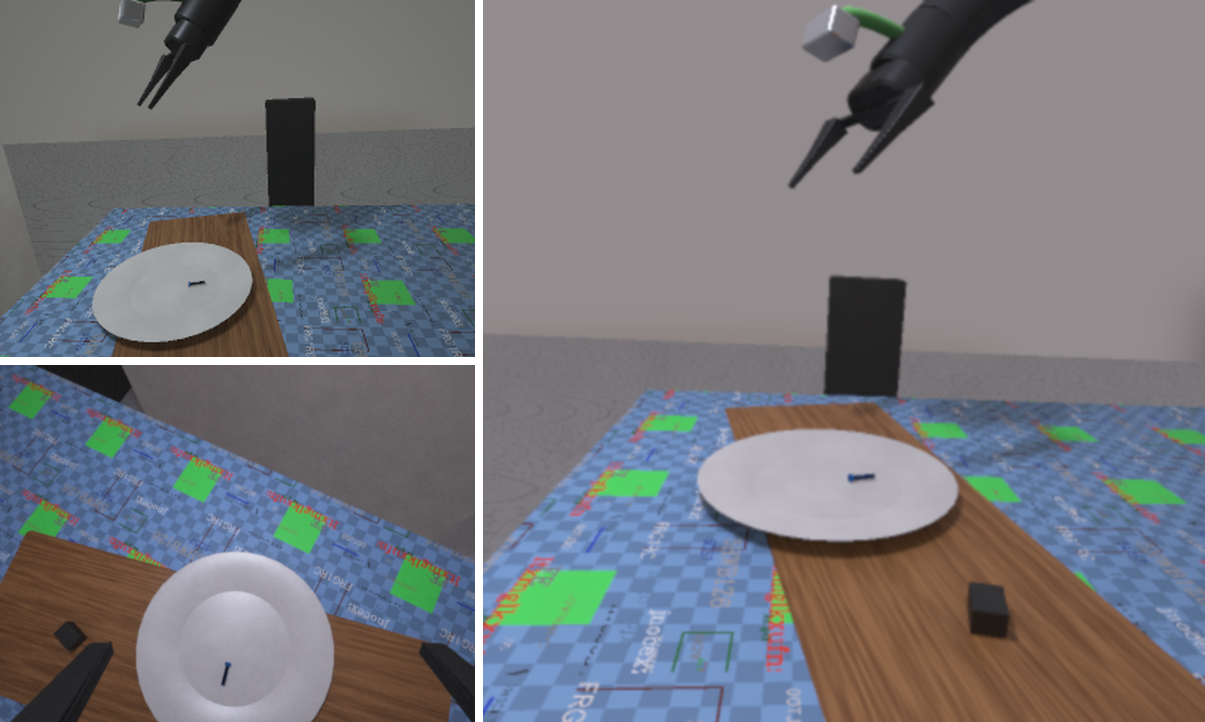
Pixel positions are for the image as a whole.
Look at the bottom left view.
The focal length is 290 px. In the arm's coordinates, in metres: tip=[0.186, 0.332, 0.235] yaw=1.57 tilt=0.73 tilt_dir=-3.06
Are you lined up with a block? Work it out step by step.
Block: pixel (70, 635)
Where the gripper would land if lowered vertically: (261, 643)
Gap right in the picture ≈ -0.242 m
Gap up in the picture ≈ 0.008 m
Picture right, in the arm's axes = (cos(yaw), sin(yaw)) = (cos(1.57), sin(1.57)) = (0.001, 1.000)
Picture up, in the arm's axes = (-sin(yaw), cos(yaw)) = (-1.000, 0.001)
Move = gap right × picture right + gap up × picture up = -0.242 × (0.001, 1.000) + 0.008 × (-1.000, 0.001) = (-0.008, -0.242) m
Goal = tip + move = (0.186, 0.332) + (-0.008, -0.242) = (0.178, 0.090) m
Length of the move = √((-0.008)² + (-0.242)²) = 0.242 m
Lined up (within 0.02 m)? 0.242 ≥ 0.02, so no
